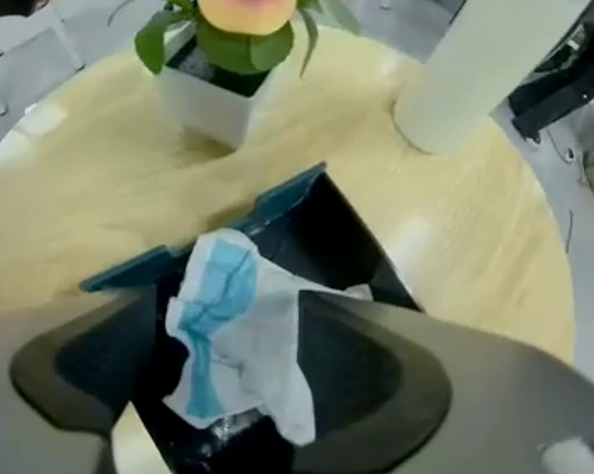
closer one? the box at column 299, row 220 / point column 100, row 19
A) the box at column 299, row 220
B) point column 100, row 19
A) the box at column 299, row 220
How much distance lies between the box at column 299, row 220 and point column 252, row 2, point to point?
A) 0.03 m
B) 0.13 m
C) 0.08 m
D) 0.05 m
B) 0.13 m
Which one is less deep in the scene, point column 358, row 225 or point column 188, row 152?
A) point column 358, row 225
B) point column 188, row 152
A) point column 358, row 225
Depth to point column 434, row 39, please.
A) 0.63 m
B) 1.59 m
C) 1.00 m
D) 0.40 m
B) 1.59 m
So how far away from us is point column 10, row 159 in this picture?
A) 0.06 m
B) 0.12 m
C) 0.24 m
B) 0.12 m
